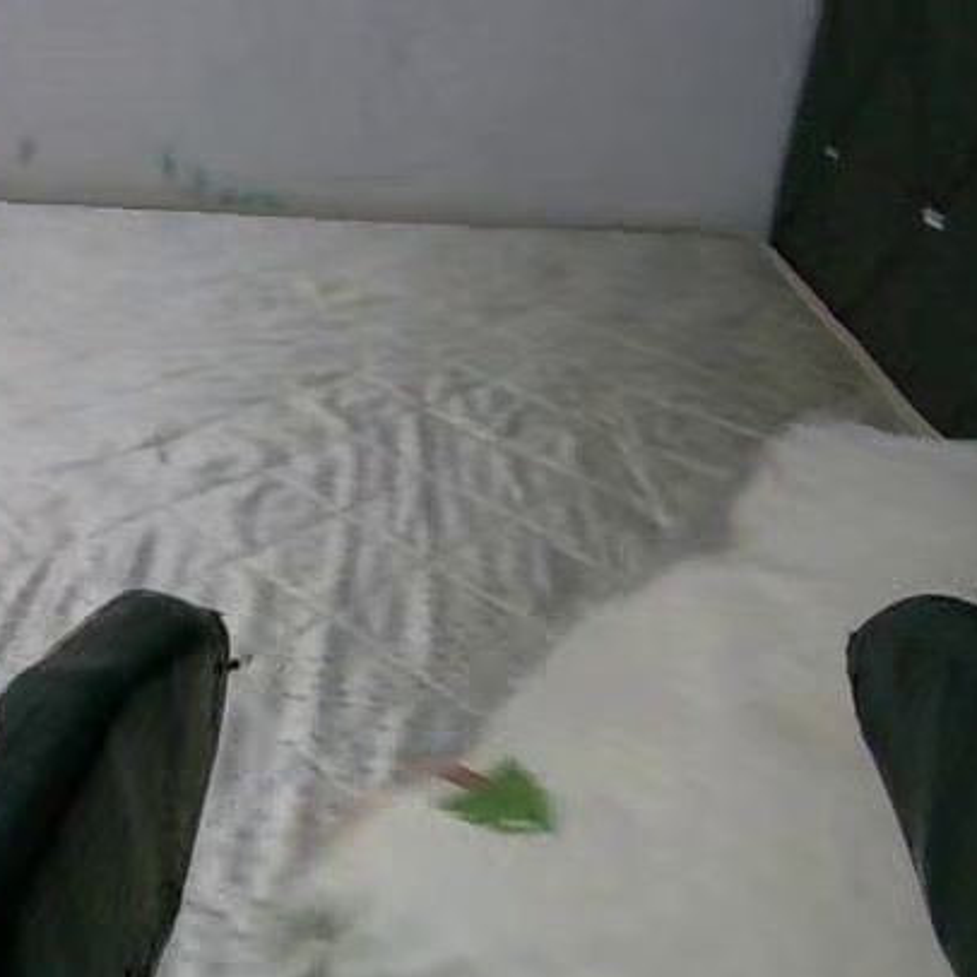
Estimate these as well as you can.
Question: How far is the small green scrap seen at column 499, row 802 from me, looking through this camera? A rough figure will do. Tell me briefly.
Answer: The small green scrap seen at column 499, row 802 is at a depth of 40 centimetres.

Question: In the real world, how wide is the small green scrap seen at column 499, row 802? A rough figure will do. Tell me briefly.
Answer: Width-wise, the small green scrap seen at column 499, row 802 comes in at 4 centimetres.

